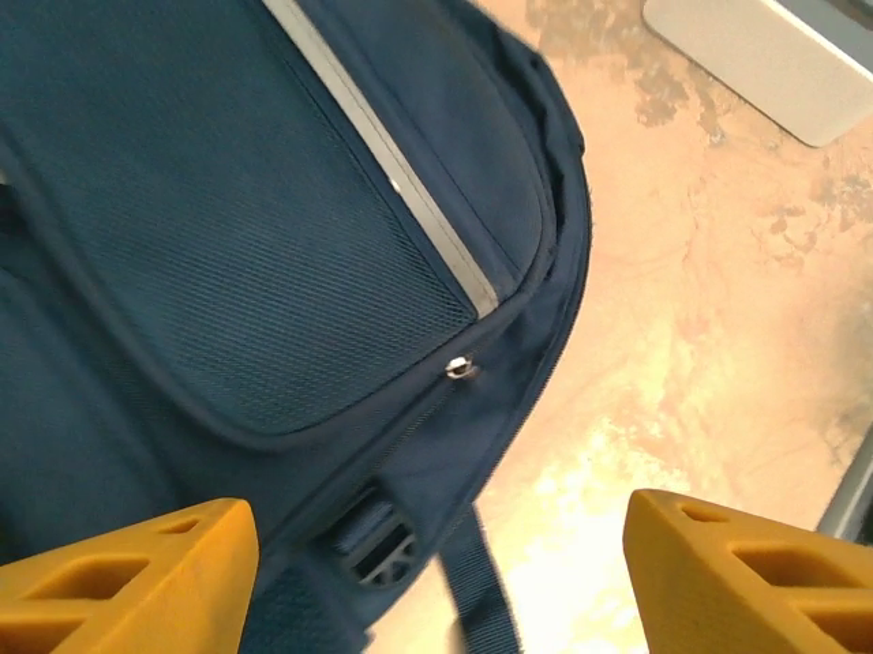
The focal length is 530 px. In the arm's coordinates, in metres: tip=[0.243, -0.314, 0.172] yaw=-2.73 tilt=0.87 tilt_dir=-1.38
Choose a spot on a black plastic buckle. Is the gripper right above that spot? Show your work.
Black plastic buckle: pixel (374, 541)
Where the gripper would land: (356, 526)
Gap right in the picture ≈ 0.007 m
Gap up in the picture ≈ -0.005 m
Picture right, in the arm's axes = (cos(yaw), sin(yaw)) = (cos(-2.73), sin(-2.73)) = (-0.916, -0.400)
Picture up, in the arm's axes = (-sin(yaw), cos(yaw)) = (0.400, -0.916)
Move = gap right × picture right + gap up × picture up = 0.007 × (-0.916, -0.400) + (-0.005) × (0.400, -0.916) = (-0.008, 0.002) m
Goal = tip + move = (0.243, -0.314) + (-0.008, 0.002) = (0.235, -0.312) m
Length of the move = √((-0.008)² + 0.002²) = 0.008 m
Lined up (within 0.02 m)? 0.008 < 0.02, so yes
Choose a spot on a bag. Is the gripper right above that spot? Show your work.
Bag: pixel (295, 224)
Where the gripper would land: (356, 526)
Gap right in the picture ≈ -0.032 m
Gap up in the picture ≈ 0.090 m
Picture right, in the arm's axes = (cos(yaw), sin(yaw)) = (cos(-2.73), sin(-2.73)) = (-0.916, -0.400)
Picture up, in the arm's axes = (-sin(yaw), cos(yaw)) = (0.400, -0.916)
Move = gap right × picture right + gap up × picture up = -0.032 × (-0.916, -0.400) + 0.090 × (0.400, -0.916) = (0.065, -0.070) m
Goal = tip + move = (0.243, -0.314) + (0.065, -0.070) = (0.308, -0.384) m
Length of the move = √(0.065² + (-0.070)²) = 0.096 m
Lined up (within 0.02 m)? 0.096 ≥ 0.02, so no
